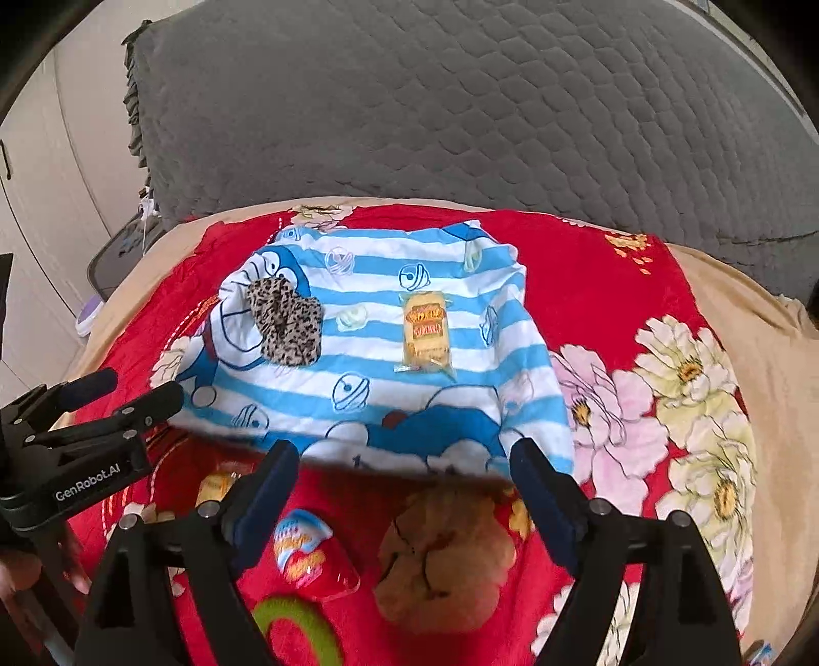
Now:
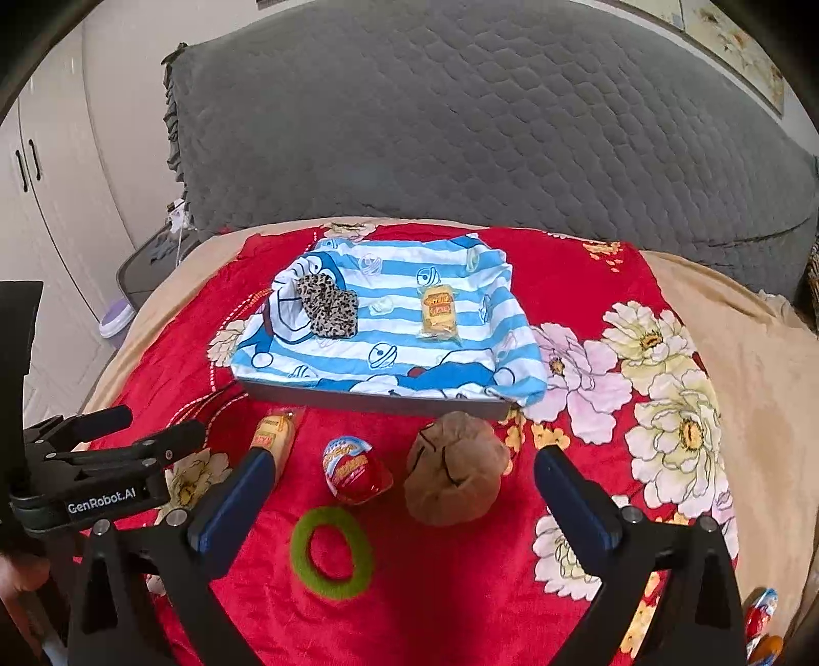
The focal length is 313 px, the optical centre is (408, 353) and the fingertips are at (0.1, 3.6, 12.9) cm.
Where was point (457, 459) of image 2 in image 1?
[441, 568]
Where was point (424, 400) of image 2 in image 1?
[401, 473]
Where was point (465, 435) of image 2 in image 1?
[453, 534]
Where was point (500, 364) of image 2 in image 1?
[509, 420]
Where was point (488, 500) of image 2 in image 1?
[483, 614]
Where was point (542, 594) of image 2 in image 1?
out of view
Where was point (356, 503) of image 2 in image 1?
[317, 599]
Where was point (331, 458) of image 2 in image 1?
[281, 549]
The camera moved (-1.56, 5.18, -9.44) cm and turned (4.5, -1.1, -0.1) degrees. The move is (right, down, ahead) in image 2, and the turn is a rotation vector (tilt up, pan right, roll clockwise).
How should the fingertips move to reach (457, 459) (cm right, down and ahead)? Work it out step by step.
Same point in image 1: (441, 568)
Lens distortion: too large to triangulate
Depth ≈ 22.7 cm
Right of the camera ≈ 3.8 cm
Down from the camera ≈ 8.1 cm
Offset = (right, down, depth) - fingertips = (3.8, 8.1, 22.7) - (0.1, 3.6, 12.9) = (3.7, 4.5, 9.8) cm
Would the fingertips close on that exact spot? no
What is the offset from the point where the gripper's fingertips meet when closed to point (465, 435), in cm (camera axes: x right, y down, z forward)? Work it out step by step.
Same point in image 1: (453, 534)
Lens distortion: too large to triangulate
Depth ≈ 24.6 cm
Right of the camera ≈ 4.6 cm
Down from the camera ≈ 6.7 cm
Offset = (right, down, depth) - fingertips = (4.6, 6.7, 24.6) - (0.1, 3.6, 12.9) = (4.5, 3.1, 11.7) cm
Would the fingertips close on that exact spot? no
